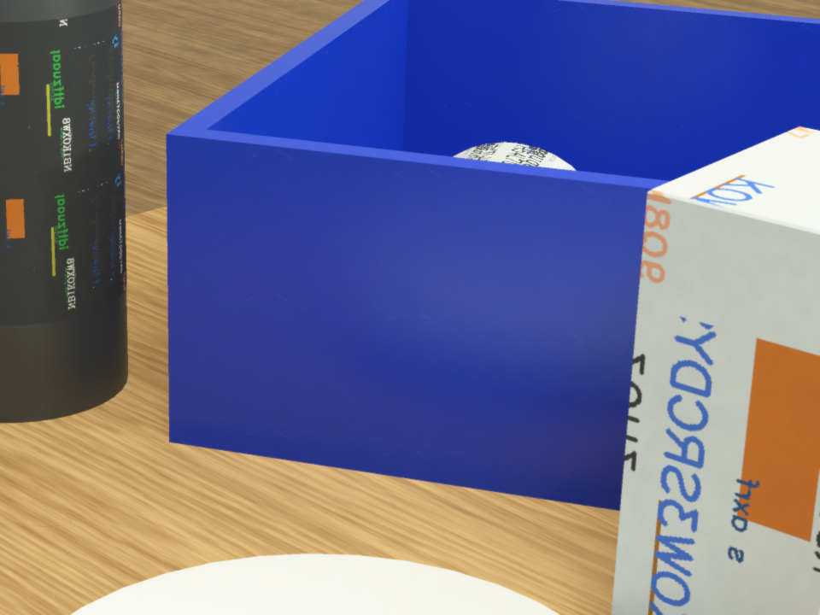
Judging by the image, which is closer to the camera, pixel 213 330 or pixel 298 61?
pixel 213 330

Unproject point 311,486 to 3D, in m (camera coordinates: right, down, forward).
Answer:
(-0.036, 0.064, 0.680)

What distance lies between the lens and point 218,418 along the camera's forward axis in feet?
2.300

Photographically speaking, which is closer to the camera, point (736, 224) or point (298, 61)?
point (736, 224)

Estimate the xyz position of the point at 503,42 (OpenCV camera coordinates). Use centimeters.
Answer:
(4.6, -13.0, 92.3)

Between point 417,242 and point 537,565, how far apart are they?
0.119m

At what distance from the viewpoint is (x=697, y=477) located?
53.4 centimetres

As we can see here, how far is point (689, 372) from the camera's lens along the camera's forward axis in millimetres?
526

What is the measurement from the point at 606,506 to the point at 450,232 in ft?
0.372

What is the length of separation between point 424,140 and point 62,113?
11.69 inches

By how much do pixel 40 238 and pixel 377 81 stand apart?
0.800ft

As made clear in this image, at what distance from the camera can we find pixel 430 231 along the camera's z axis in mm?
653

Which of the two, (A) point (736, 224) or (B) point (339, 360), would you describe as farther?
(B) point (339, 360)

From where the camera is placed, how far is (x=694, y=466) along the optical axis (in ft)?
1.751

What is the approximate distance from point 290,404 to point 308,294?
0.044 meters

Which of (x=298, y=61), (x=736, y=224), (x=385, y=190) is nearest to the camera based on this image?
(x=736, y=224)

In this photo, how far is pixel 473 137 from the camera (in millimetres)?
944

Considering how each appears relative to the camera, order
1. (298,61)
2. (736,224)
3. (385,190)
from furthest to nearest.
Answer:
1. (298,61)
2. (385,190)
3. (736,224)

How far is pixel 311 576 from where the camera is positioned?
1.940 feet

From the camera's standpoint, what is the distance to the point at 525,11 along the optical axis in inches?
36.03

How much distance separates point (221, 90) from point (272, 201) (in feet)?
10.072

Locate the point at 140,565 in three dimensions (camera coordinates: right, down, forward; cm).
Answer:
(-8.9, 8.5, 62.1)

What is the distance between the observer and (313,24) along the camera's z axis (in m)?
4.269
